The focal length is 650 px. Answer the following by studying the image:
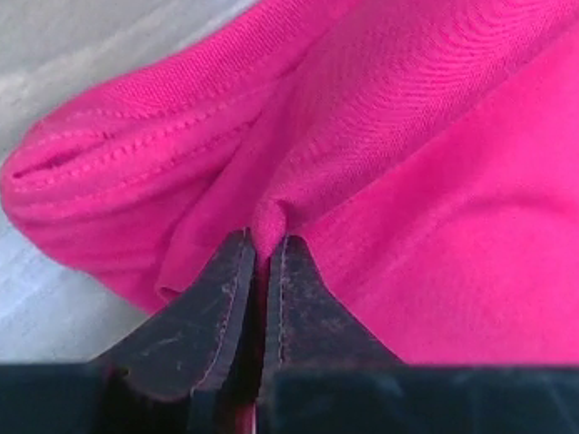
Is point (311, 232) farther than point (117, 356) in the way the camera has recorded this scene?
Yes

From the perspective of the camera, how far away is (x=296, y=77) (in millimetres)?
173

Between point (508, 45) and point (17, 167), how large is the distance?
12.1cm

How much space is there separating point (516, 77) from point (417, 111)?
5.2cm

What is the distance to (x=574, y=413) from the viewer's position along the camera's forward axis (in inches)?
1.30

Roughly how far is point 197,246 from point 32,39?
7.2cm

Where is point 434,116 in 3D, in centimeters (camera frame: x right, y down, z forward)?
(3.3, -2.3, 14.6)

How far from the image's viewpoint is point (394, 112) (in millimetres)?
142

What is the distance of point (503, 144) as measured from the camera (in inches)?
7.01

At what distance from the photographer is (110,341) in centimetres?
18.3

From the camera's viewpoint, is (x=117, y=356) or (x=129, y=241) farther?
(x=129, y=241)

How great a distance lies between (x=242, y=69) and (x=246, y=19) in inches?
0.57

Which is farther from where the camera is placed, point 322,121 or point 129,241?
point 129,241

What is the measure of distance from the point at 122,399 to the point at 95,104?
14.2 centimetres

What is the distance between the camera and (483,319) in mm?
178

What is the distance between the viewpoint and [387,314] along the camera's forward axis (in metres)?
0.175

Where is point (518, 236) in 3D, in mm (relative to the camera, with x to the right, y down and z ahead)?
(63, 5, 180)

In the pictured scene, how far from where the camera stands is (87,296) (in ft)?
0.593

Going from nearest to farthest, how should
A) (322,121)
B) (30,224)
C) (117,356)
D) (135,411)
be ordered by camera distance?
(135,411), (117,356), (322,121), (30,224)

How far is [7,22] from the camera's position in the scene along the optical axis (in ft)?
0.562

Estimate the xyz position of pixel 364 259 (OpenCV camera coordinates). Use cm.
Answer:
(1.9, 1.1, 17.1)

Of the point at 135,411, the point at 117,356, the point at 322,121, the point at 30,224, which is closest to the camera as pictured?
the point at 135,411

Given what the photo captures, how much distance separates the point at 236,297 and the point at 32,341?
100 millimetres
